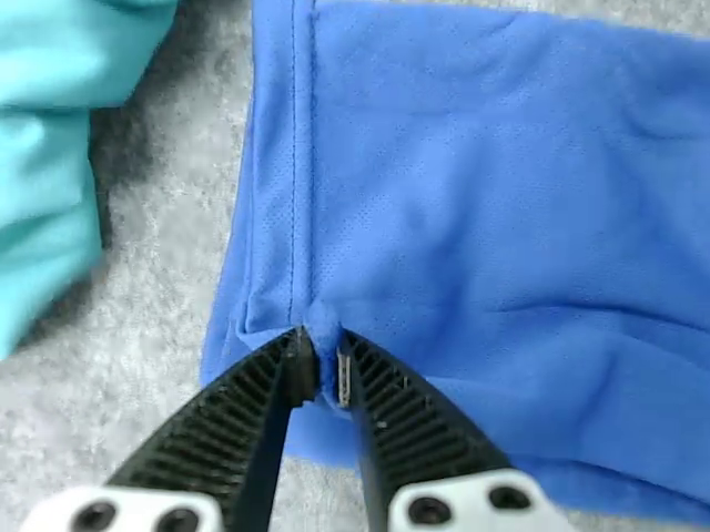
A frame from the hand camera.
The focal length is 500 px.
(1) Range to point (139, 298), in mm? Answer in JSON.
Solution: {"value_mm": 172}
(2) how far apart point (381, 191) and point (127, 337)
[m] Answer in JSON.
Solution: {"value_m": 0.099}
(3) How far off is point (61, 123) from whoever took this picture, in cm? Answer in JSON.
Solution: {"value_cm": 14.4}
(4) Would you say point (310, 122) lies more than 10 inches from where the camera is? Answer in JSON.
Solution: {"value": false}
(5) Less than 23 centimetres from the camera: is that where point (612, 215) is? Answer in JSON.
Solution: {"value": true}
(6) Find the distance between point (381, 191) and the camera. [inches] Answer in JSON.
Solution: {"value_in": 6.1}
